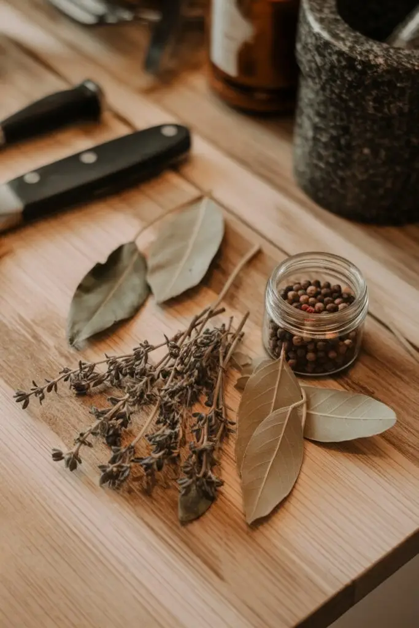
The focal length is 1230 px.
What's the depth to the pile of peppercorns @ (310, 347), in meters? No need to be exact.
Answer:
0.56 meters
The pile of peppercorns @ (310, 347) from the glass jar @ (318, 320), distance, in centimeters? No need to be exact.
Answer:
2 centimeters
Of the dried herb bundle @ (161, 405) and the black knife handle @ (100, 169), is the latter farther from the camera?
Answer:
Yes
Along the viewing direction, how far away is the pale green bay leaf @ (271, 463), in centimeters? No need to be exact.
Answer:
53 centimeters
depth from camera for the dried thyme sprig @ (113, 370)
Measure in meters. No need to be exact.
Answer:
0.56 meters
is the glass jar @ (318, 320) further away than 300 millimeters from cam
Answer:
Yes
